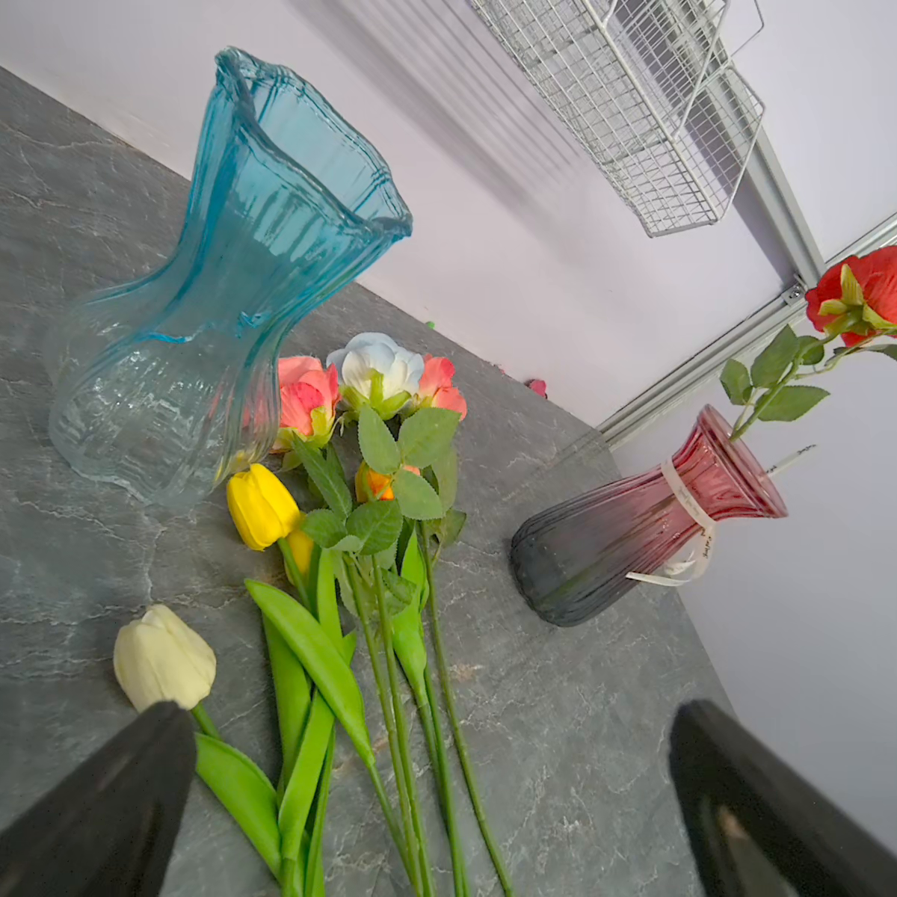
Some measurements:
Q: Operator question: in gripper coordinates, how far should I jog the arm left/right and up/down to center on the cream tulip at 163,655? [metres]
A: Left 0.109 metres; down 0.082 metres.
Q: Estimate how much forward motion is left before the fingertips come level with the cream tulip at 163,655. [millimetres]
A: About 89 millimetres.
